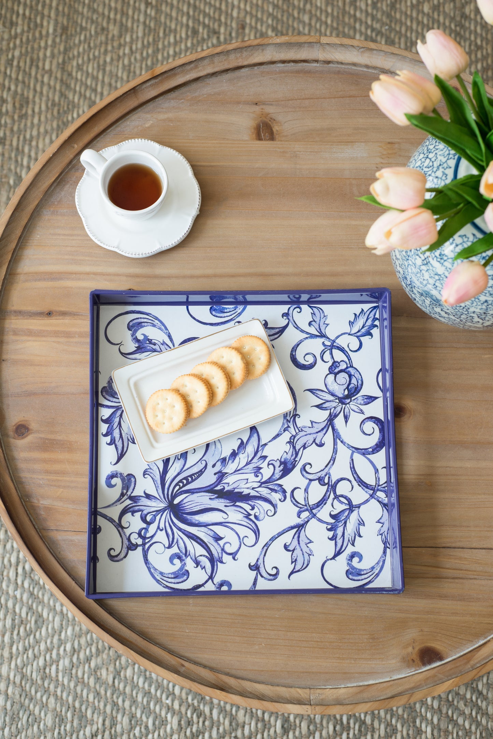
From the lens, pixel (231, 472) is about 86 centimeters away.
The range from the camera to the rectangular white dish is 86 centimeters.
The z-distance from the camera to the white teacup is 85 centimeters.
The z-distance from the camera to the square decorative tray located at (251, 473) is 86 centimeters.
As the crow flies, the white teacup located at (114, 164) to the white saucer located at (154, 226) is 8 centimeters.
